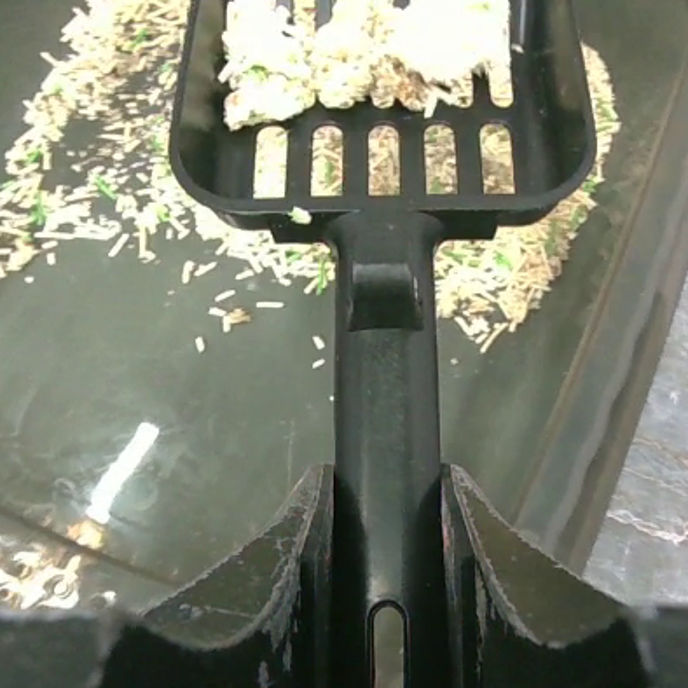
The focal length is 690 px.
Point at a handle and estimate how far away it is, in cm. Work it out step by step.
Position in the image: (388, 547)
Edge pixels: (335, 491), (438, 491)
Span in pixels = 438 - 335 = 103 px
Physical span ≈ 2.0 cm
Depth = focal length · physical span / span in pixels = 690 · 2.0 / 103 = 13.4 cm
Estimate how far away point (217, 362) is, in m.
0.253
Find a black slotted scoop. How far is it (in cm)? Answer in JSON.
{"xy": [385, 238], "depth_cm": 15.1}
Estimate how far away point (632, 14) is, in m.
0.266
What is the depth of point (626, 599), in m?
0.257
